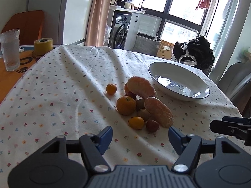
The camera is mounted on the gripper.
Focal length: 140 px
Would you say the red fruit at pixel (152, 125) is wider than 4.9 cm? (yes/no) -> No
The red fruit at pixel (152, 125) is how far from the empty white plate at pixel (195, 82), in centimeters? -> I get 28 cm.
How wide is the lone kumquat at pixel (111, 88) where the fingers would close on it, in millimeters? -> I'd estimate 26 mm.
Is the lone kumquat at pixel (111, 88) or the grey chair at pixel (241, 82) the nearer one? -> The closer one is the lone kumquat.
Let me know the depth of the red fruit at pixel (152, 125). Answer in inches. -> The depth is 10 in.
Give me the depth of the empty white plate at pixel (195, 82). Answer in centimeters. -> 44 cm.
